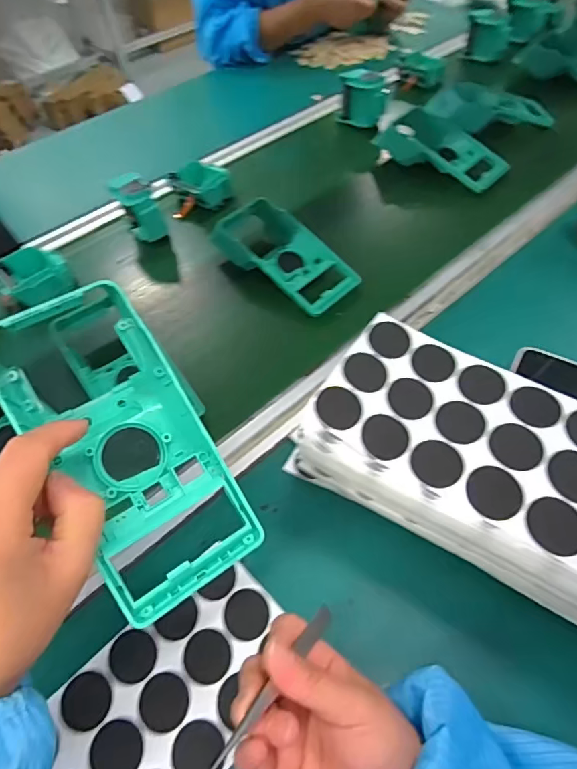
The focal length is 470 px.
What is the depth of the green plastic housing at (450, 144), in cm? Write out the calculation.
Opposite edges: (389, 125), (499, 180)
Actual span ~ 18.4 cm
Apparent span = sqrt((499 - 389)**2 + (180 - 125)**2) = 123 px
Distance = focal length * actual span / apparent span = 470 * 18.4 / 123 = 70.3 cm
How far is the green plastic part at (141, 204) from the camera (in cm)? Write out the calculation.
Opposite edges: (121, 175), (159, 241)
Actual span ~ 10.0 cm
Apparent span = sqrt((159 - 121)**2 + (241 - 175)**2) = 76 px
Distance = focal length * actual span / apparent span = 470 * 10.0 / 76 = 61.8 cm
